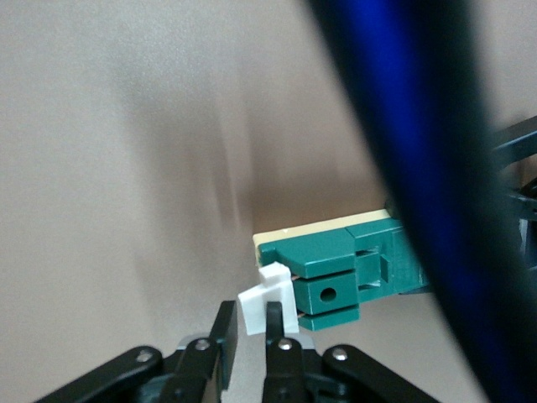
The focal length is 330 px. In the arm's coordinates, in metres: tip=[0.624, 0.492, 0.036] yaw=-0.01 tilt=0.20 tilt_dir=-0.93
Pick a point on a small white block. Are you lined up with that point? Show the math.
Small white block: pixel (274, 287)
Where the gripper would land: (249, 321)
Offset right in the picture ~ 0.013 m
Offset up in the picture ~ 0.019 m
Picture right, in the arm's axes = (cos(yaw), sin(yaw)) = (cos(-0.01), sin(-0.01)) = (1.000, -0.010)
Picture up, in the arm's axes = (-sin(yaw), cos(yaw)) = (0.010, 1.000)
Move = offset right * picture right + offset up * picture up = 0.013 * (1.000, -0.010) + 0.019 * (0.010, 1.000) = (0.013, 0.019) m
Goal = tip + move = (0.624, 0.492) + (0.013, 0.019) = (0.637, 0.511) m
Distance to move = sqrt(0.013**2 + 0.019**2) = 0.023 m
Lined up (within 0.02 m)? 0.023 >= 0.02, so no
